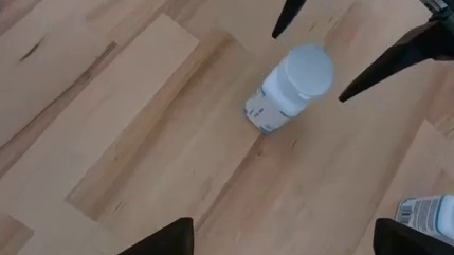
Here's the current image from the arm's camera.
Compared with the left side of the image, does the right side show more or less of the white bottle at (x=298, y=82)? more
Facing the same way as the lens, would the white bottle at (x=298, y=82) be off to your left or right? right
